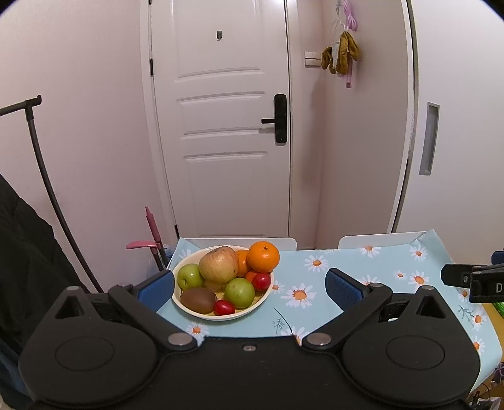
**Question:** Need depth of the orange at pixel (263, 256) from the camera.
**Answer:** Maybe 16.2 inches.

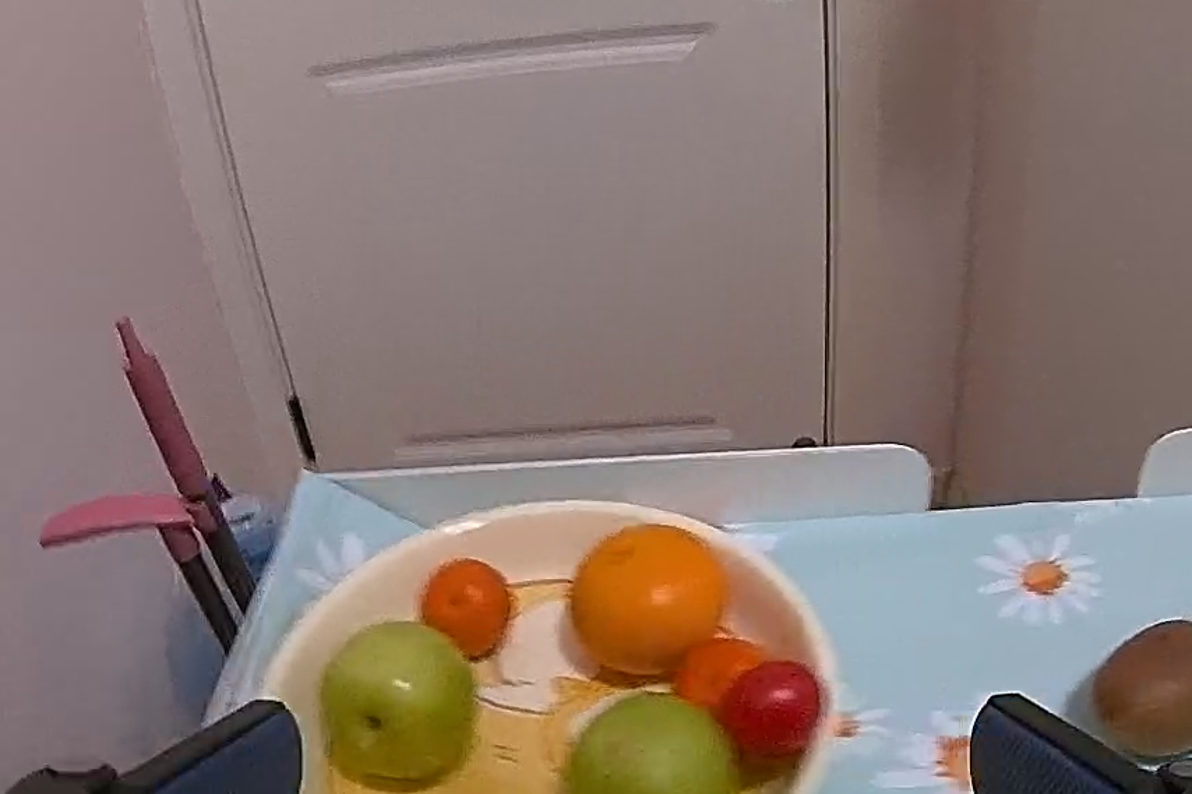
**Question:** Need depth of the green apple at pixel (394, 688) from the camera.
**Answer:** Maybe 12.7 inches.

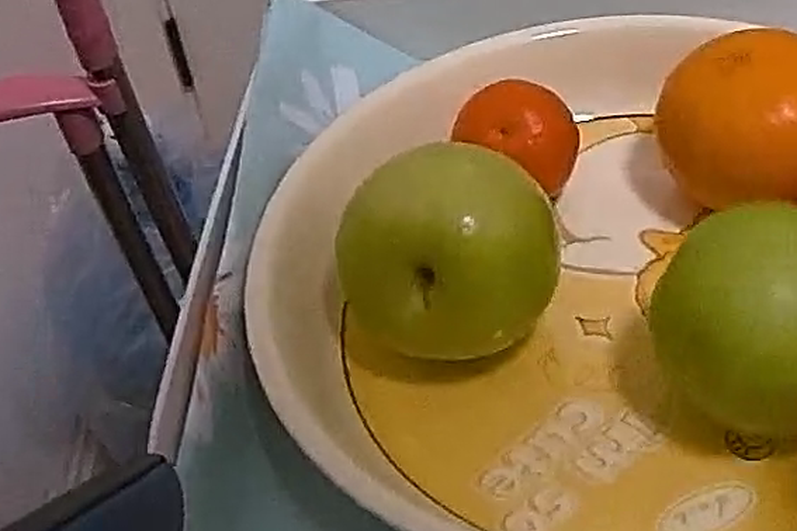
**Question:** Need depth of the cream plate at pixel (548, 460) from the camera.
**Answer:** Maybe 9.4 inches.

